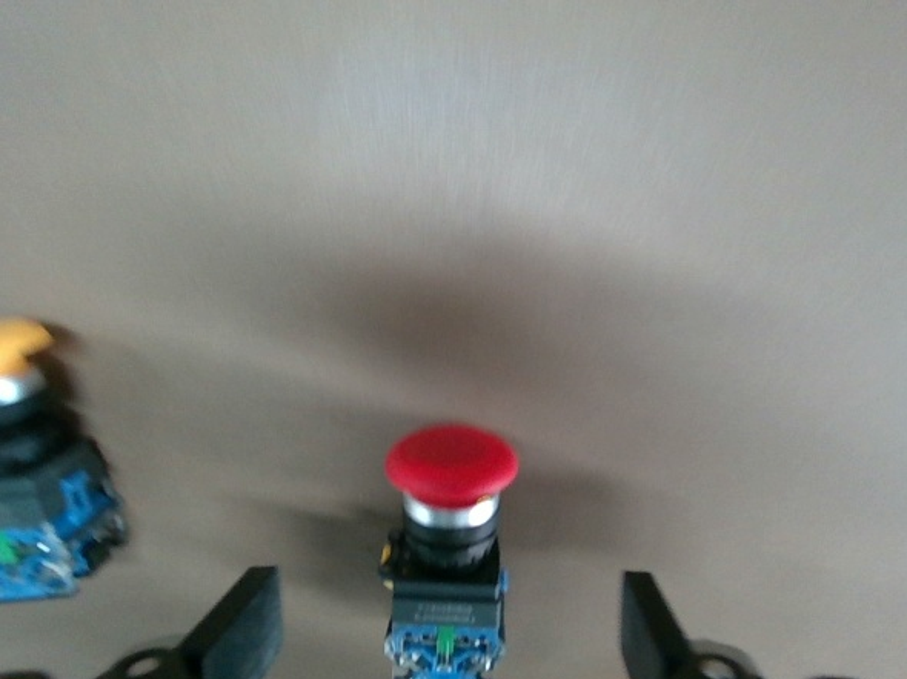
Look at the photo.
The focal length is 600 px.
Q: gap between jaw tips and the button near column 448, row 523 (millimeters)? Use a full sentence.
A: The separation between the fingertips and the button near column 448, row 523 measures 18 mm.
